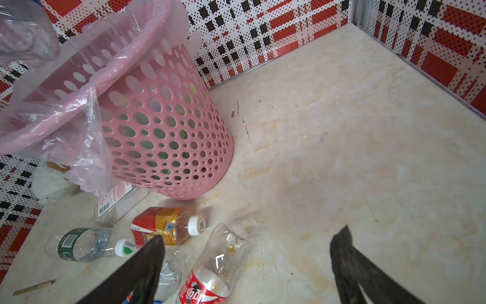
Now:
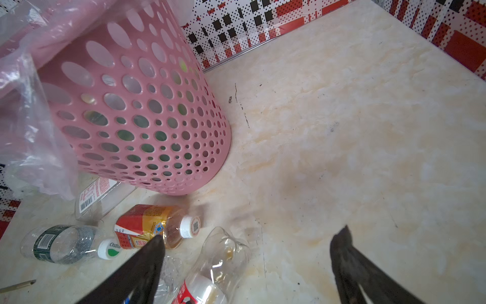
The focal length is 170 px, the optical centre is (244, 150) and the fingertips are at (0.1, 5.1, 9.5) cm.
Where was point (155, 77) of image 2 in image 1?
[171, 98]
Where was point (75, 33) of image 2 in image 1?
[122, 72]
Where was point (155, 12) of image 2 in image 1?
[173, 50]
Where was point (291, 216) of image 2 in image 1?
[286, 215]
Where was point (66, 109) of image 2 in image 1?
[108, 124]
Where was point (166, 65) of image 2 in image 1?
[180, 89]
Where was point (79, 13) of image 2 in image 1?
[128, 59]
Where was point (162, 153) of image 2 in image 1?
[175, 160]
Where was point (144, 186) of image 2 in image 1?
[157, 190]
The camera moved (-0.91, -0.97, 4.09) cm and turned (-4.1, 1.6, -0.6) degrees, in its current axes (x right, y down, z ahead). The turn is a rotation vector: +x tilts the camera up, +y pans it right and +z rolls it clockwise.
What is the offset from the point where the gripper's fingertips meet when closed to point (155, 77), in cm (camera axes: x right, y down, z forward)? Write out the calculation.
Same point in image 1: (171, 98)
Lens distortion: small
Without the rotation = (171, 98) rotated by (4.1, -1.6, 0.6) degrees = (164, 83)
Disparity in x = 164 - 155 = 9 px, too small to triangulate
Estimated depth ≈ 16.8 cm
Right of the camera ≈ -8.8 cm
Down from the camera ≈ -6.7 cm
From the fingertips = (right, down, depth) - fingertips = (-8.8, -6.7, 16.8) - (0.1, 5.1, 9.5) = (-8.9, -11.8, 7.3) cm
Between the fingers? no
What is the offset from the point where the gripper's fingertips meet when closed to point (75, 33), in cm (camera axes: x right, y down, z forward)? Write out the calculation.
Same point in image 1: (122, 72)
Lens distortion: small
Without the rotation = (122, 72) rotated by (4.1, -1.6, 0.6) degrees = (111, 53)
Disparity in x = 111 - 75 = 36 px
Pixels from centre = 111 - 244 = -133 px
Depth = (focal length × move right - pixels from centre × move ahead) / disparity = (170 × (-0.91) - (-133) × 4.09) / 36 = (-154.7 - (-543.97)) / 36 = 389.27 / 36 = 10.8 cm
Right of the camera ≈ -10.8 cm
Down from the camera ≈ -6.9 cm
From the fingertips = (right, down, depth) - fingertips = (-10.8, -6.9, 10.8) - (0.1, 5.1, 9.5) = (-10.9, -12.0, 1.3) cm
Between the fingers? no
